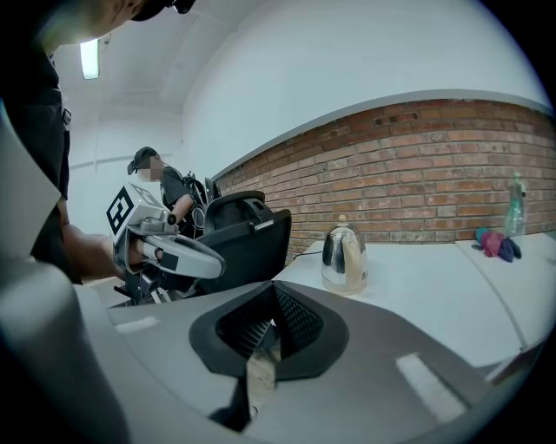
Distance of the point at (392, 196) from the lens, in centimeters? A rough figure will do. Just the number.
52
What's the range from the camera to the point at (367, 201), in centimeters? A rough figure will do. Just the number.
61
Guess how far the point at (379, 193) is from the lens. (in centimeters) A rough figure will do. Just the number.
56
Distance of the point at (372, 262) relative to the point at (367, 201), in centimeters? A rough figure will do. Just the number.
31
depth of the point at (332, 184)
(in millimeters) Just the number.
714
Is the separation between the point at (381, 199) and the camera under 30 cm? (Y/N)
N
